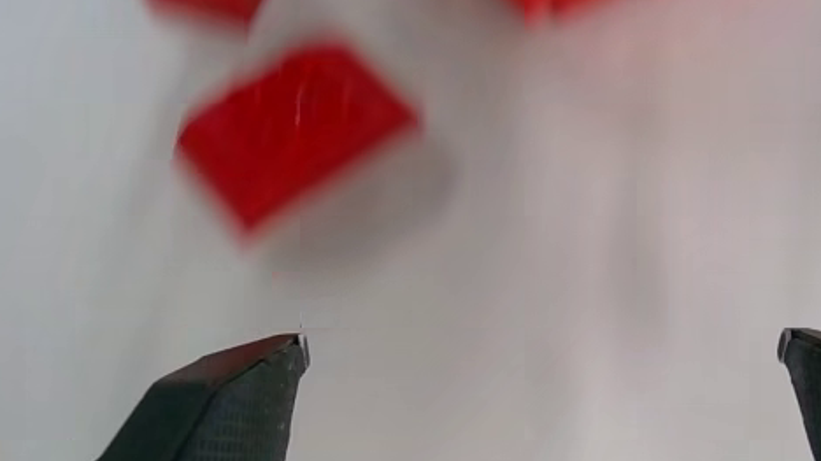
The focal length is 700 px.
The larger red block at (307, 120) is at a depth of 18.8 cm.
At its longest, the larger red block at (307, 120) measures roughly 5.5 cm.
